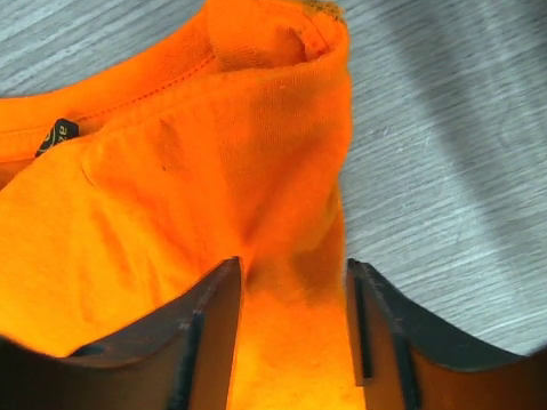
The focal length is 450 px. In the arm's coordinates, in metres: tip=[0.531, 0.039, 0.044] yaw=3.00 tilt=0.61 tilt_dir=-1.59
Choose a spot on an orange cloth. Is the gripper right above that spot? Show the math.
Orange cloth: at (206, 157)
Going straight down, the gripper lands at: (296, 265)
Offset right in the image ~ -0.029 m
Offset up in the image ~ 0.036 m
Image right, in the arm's axes = (cos(yaw), sin(yaw)) = (cos(3.00), sin(3.00)) = (-0.990, 0.141)
Image up, in the arm's axes = (-sin(yaw), cos(yaw)) = (-0.141, -0.990)
Move = offset right * image right + offset up * image up = -0.029 * (-0.990, 0.141) + 0.036 * (-0.141, -0.990) = (0.024, -0.040) m
Target = tip + move = (0.531, 0.039) + (0.024, -0.040) = (0.555, -0.001) m
Distance to move = sqrt(0.024**2 + (-0.040)**2) = 0.047 m
Lined up (within 0.02 m)? 0.047 >= 0.02, so no
